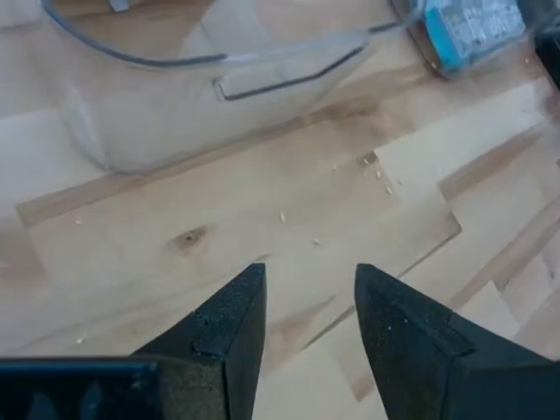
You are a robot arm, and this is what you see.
* **the point at (268, 323) depth:** 20.7 centimetres
* **depth to the point at (519, 29):** 37.4 centimetres
* **point-to-point distance the point at (478, 343)–the point at (519, 29):** 42.3 centimetres
* **the point at (267, 69) observed depth:** 26.5 centimetres
* **3D dist the point at (126, 142) to the point at (37, 310):** 9.4 centimetres
* **distance the point at (470, 228) to the point at (268, 323):** 19.2 centimetres
* **nearer of the point at (37, 310) and the point at (478, 343):** The point at (478, 343)
